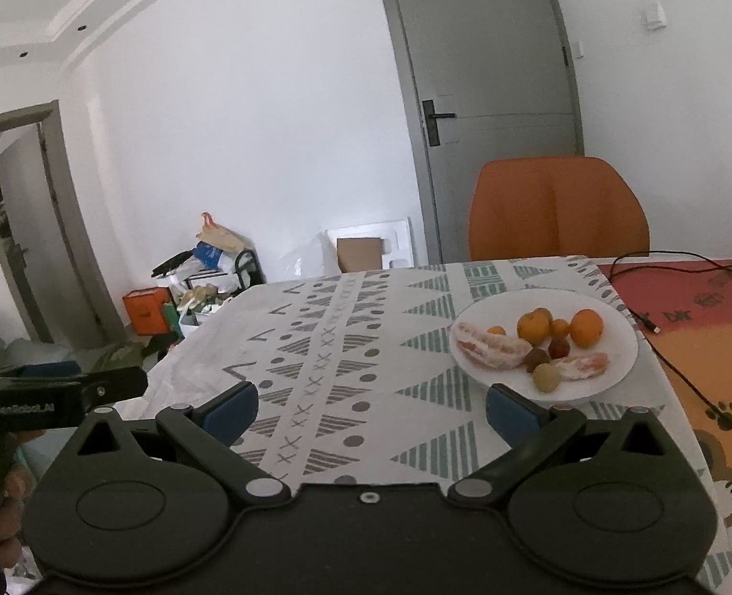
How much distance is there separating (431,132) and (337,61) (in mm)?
599

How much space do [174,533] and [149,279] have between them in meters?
2.778

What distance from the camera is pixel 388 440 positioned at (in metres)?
0.297

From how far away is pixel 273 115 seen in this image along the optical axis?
5.466 ft

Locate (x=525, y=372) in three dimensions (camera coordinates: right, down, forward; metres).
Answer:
(0.160, 0.076, 0.330)

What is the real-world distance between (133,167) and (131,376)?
246.3cm

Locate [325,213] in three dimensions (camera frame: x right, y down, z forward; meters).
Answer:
(-0.214, -0.447, 1.861)

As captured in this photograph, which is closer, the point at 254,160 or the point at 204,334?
the point at 204,334

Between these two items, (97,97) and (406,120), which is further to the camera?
(97,97)

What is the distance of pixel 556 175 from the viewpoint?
75.6 centimetres

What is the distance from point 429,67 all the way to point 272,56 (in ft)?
2.688

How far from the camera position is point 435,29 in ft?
4.347

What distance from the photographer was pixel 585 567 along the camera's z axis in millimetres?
32

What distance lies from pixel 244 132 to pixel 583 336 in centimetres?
191.9

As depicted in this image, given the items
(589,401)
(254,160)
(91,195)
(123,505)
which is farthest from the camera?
(91,195)

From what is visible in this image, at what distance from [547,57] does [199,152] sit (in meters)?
1.965

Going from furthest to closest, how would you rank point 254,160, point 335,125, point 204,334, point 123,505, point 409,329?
point 254,160 > point 335,125 > point 204,334 > point 409,329 > point 123,505

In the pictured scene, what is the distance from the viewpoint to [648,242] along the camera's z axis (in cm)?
64.5

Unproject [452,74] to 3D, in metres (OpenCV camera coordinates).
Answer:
(0.408, -1.058, 1.416)

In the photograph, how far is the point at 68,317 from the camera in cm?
225.6

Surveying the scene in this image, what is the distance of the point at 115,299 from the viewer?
7.514 ft

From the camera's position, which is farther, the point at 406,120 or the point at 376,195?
the point at 376,195

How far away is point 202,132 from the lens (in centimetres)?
176.2
